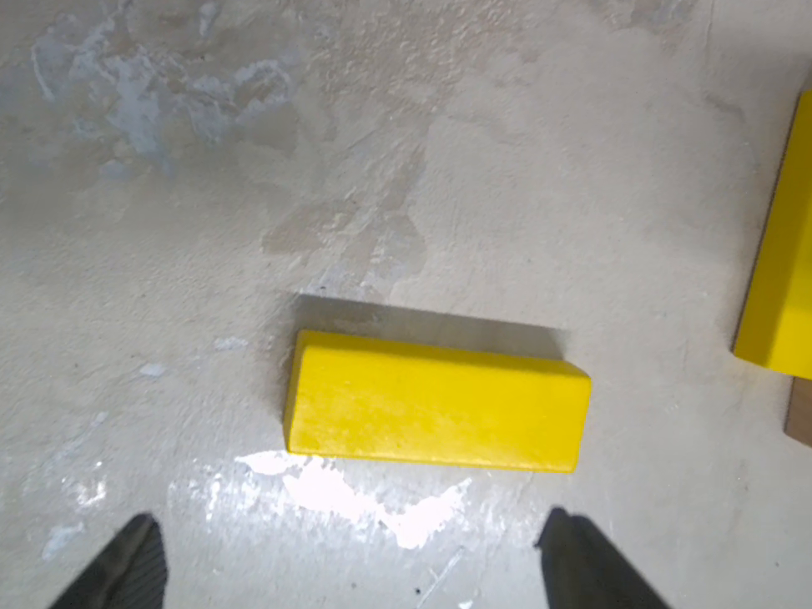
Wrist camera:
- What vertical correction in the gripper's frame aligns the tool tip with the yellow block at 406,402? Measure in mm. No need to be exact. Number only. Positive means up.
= -27
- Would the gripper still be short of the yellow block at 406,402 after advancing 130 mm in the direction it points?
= no
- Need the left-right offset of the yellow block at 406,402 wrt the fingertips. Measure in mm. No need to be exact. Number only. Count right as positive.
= 10
